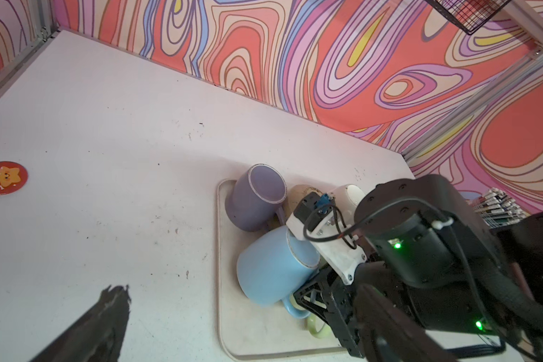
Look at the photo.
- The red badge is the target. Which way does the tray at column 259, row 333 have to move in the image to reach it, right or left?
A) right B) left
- B) left
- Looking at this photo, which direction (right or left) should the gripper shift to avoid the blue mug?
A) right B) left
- B) left
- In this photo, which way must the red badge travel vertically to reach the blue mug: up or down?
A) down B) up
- A) down
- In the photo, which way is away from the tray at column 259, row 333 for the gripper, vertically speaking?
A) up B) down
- A) up
